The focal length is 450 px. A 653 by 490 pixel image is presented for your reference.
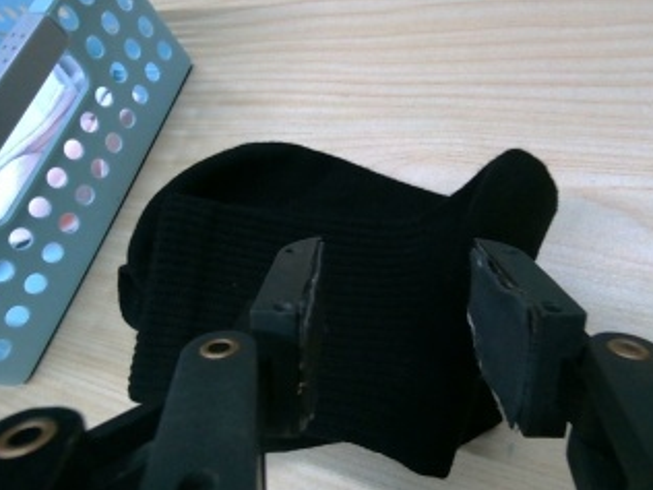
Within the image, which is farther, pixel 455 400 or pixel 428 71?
pixel 428 71

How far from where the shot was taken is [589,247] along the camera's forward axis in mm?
153

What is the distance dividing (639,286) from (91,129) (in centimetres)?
23.9

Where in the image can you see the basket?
(46, 154)

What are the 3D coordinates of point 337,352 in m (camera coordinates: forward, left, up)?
(0.151, -0.004, -0.036)

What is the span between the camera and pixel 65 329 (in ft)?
0.72

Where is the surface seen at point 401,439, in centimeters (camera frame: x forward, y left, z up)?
(12.9, -2.2, -5.7)

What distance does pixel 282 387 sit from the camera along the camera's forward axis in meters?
0.07

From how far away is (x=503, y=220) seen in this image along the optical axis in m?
0.13

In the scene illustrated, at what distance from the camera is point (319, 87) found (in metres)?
0.23

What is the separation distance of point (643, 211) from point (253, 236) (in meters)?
0.14

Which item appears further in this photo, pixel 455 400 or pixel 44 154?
pixel 44 154

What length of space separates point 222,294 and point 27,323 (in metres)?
0.10

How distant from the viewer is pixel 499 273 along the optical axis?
0.277 feet

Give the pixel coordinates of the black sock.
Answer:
(356,298)

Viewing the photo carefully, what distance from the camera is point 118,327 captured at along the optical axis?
0.691 feet

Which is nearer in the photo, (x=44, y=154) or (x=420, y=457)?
(x=420, y=457)

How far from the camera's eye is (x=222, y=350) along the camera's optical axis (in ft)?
0.24

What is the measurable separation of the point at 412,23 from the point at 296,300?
20.1 centimetres
